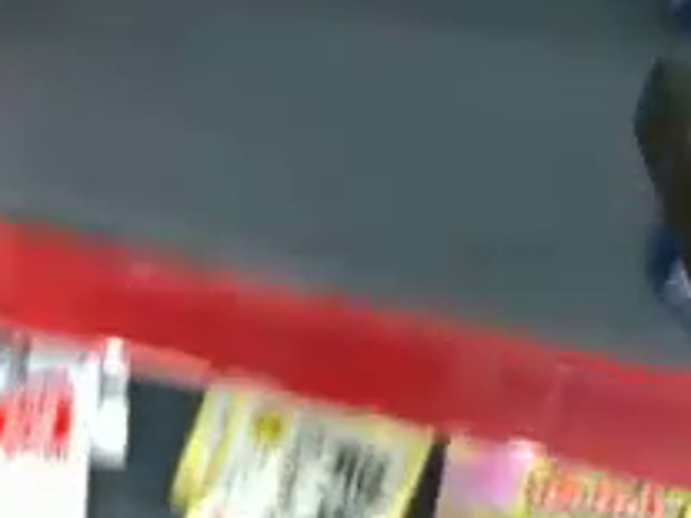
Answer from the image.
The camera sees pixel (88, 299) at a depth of 36.0 cm.
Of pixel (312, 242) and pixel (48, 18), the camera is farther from pixel (48, 18).
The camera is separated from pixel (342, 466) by 76.0 cm.
